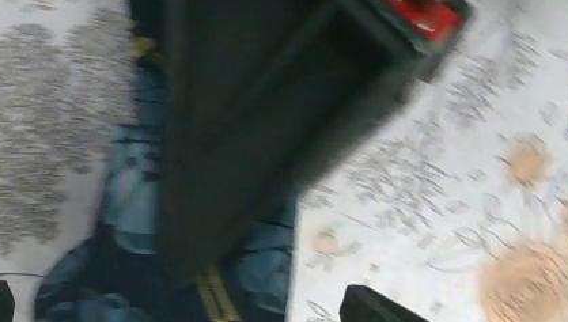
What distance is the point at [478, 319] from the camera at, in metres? 0.256 metres.
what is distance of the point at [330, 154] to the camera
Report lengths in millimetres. 156 millimetres.
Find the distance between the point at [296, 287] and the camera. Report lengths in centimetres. 24.4 centimetres.
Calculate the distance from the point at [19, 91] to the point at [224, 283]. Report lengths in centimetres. 13.6 centimetres.
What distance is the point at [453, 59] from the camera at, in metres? 0.261 metres.
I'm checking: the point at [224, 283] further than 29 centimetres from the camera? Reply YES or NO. NO.
